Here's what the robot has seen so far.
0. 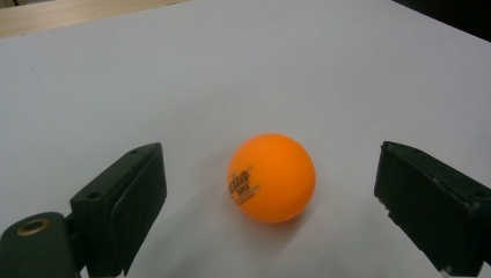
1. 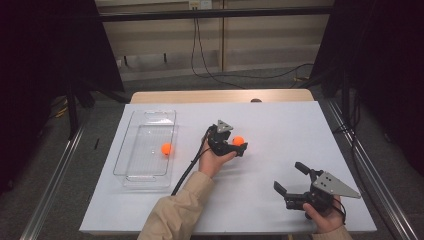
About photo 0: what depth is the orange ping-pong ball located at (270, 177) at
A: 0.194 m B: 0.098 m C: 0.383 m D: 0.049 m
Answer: B
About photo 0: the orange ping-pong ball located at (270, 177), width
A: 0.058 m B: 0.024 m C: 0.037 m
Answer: C
